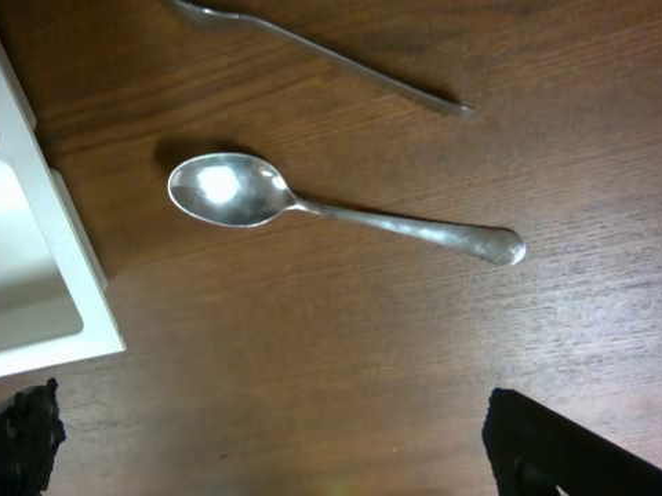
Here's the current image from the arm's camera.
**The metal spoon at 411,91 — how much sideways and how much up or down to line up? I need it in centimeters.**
6.9 centimetres right / 4.9 centimetres up

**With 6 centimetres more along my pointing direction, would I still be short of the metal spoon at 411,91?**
yes

